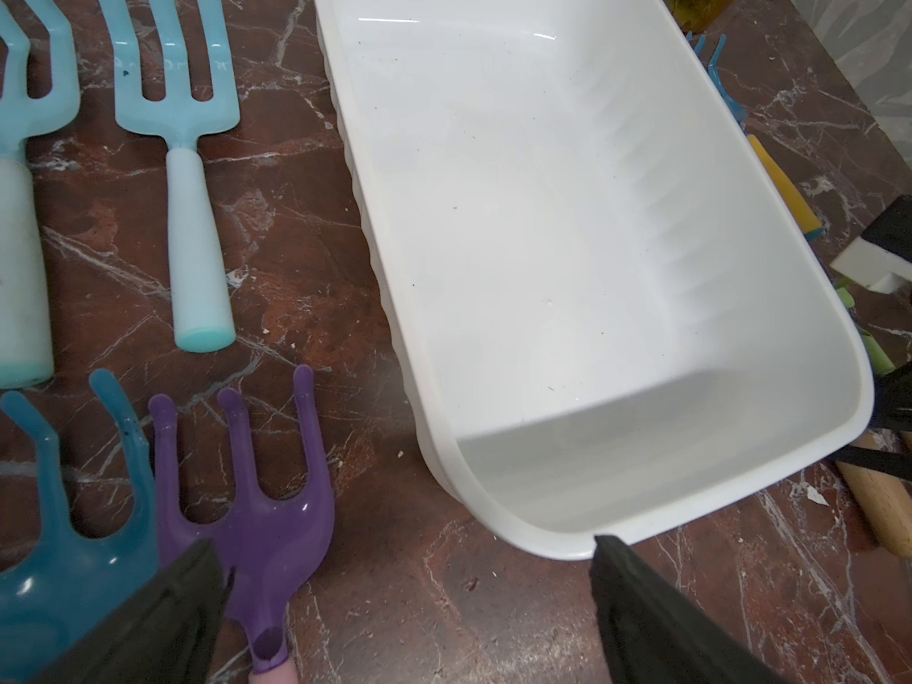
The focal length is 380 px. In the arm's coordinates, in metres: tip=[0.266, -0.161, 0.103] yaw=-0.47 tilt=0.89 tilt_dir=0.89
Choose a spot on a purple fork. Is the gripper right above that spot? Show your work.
Purple fork: at (272, 537)
Where the gripper would land: (355, 534)
Offset right in the image ≈ -0.037 m
Offset up in the image ≈ 0.000 m
Image right, in the arm's axes = (cos(yaw), sin(yaw)) = (cos(-0.47), sin(-0.47)) = (0.892, -0.453)
Image up, in the arm's axes = (-sin(yaw), cos(yaw)) = (0.453, 0.892)
Move = offset right × image right + offset up × image up = -0.037 × (0.892, -0.453) + 0.000 × (0.453, 0.892) = (-0.033, 0.017) m
Target = tip + move = (0.266, -0.161) + (-0.033, 0.017) = (0.233, -0.144) m
Distance to move = √((-0.033)² + 0.017²) = 0.037 m
Lined up (within 0.02 m)? 0.037 ≥ 0.02, so no
